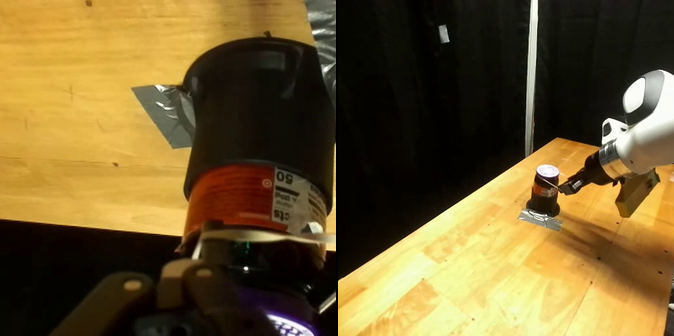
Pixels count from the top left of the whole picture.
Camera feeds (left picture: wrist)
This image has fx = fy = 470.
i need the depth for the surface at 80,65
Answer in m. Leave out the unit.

0.302

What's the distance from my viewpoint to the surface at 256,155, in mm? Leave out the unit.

227

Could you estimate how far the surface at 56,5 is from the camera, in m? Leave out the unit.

0.261

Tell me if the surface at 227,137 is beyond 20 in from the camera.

Nope.

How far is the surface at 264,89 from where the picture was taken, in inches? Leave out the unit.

9.6

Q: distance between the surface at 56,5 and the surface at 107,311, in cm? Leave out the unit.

20.4

